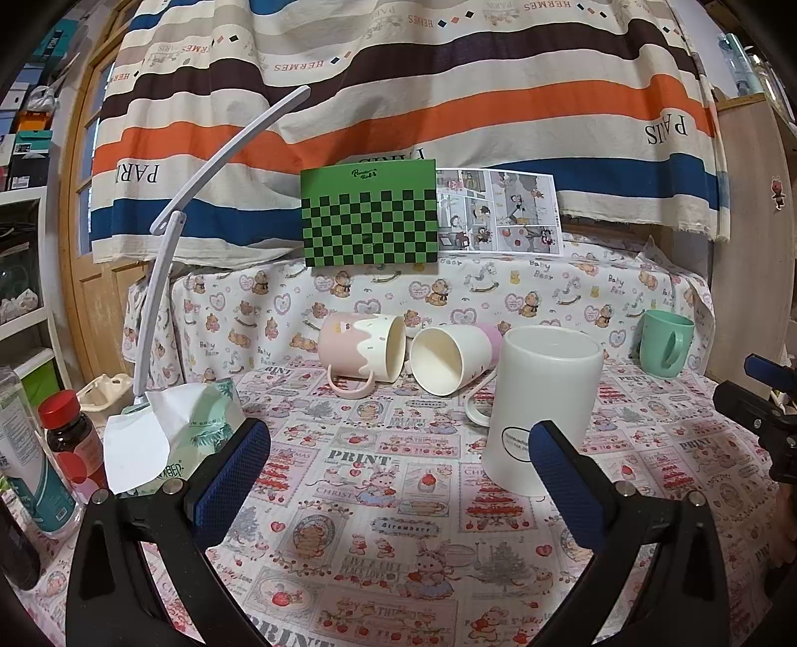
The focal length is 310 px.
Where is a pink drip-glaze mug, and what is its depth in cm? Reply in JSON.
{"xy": [361, 347], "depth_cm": 34.5}
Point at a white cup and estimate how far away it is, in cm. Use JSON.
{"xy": [447, 356], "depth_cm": 36.7}
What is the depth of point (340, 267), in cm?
40.6
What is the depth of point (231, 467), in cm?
7.4
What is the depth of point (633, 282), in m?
0.36
